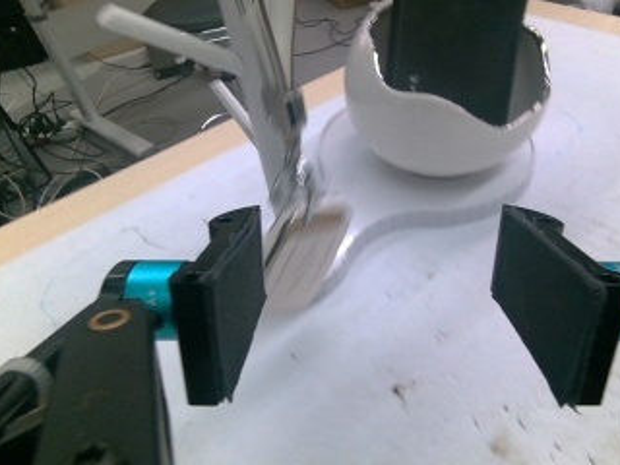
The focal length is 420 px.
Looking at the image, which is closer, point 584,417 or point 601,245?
point 584,417

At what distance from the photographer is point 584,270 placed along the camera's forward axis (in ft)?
0.244

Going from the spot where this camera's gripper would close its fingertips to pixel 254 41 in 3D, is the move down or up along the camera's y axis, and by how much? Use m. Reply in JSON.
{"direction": "up", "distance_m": 0.082}

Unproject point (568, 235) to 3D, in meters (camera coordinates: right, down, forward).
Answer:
(0.169, 0.002, 0.261)

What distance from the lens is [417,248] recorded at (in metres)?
0.269

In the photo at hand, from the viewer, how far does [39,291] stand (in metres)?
0.284

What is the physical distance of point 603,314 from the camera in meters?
0.069

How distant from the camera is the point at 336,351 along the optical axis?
0.226m

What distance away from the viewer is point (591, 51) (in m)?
0.435

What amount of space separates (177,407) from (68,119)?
180.6 centimetres

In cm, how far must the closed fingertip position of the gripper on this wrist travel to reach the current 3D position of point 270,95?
10.2

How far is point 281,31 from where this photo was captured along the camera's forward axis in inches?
6.72

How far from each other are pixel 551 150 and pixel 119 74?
7.069 feet

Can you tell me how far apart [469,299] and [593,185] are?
0.146m

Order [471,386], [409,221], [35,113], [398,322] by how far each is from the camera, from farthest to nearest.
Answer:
[35,113]
[409,221]
[398,322]
[471,386]

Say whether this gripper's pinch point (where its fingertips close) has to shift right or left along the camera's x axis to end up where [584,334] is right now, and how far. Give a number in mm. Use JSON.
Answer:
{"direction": "right", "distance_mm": 31}

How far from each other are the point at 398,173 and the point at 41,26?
1533 millimetres

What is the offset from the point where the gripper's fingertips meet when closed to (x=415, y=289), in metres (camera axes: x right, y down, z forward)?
(0.045, 0.027, 0.135)

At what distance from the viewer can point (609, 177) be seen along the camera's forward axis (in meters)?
0.294

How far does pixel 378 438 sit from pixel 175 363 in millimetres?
116

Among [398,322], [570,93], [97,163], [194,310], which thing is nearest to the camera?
[194,310]

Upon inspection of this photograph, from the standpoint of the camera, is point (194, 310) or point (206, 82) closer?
point (194, 310)

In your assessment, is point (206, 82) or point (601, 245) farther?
point (206, 82)

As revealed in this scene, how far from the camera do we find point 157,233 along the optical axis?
1.016ft

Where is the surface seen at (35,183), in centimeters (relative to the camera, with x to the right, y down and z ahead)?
(-89.9, -16.3, 145.2)

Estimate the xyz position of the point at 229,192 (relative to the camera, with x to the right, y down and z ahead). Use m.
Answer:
(-0.062, -0.031, 0.333)

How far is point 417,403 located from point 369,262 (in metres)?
0.093
